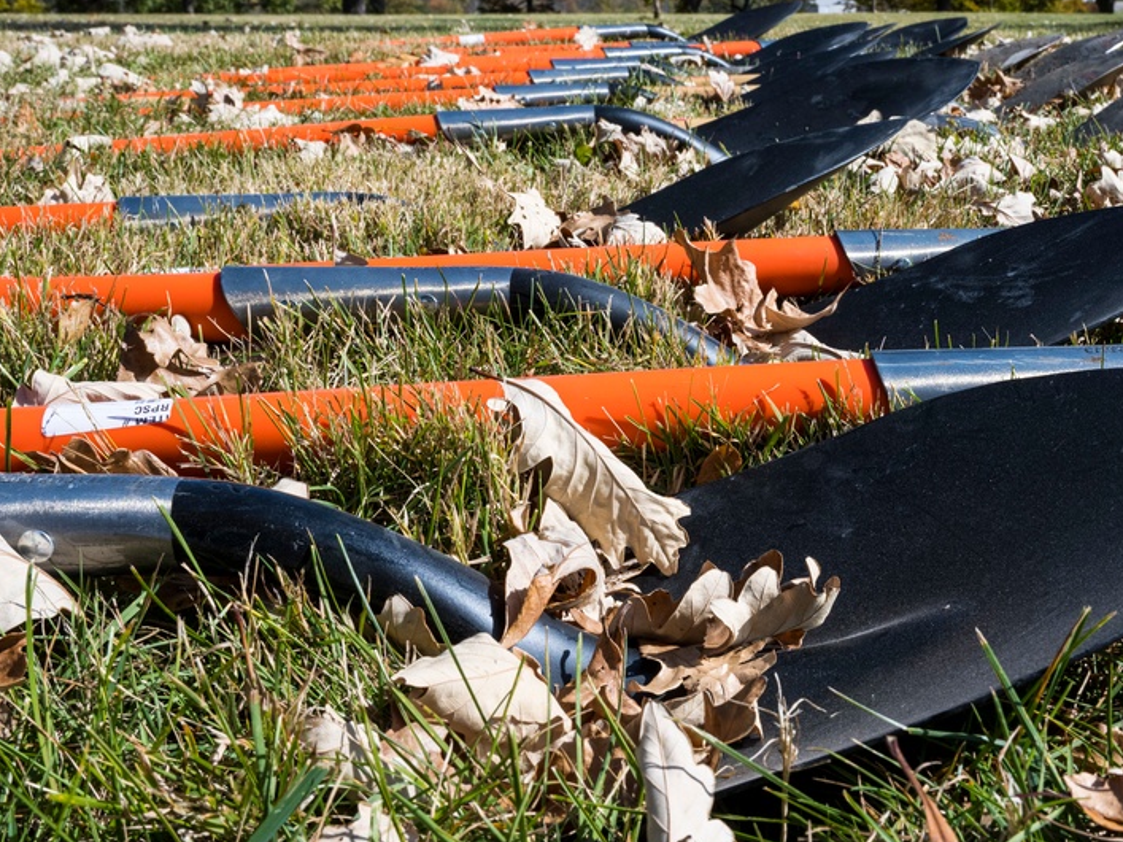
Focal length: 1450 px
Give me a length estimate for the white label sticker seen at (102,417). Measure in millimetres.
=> 61
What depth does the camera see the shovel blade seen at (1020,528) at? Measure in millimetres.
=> 570
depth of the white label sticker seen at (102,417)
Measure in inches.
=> 26.7
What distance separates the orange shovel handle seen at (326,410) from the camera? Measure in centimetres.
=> 68.7
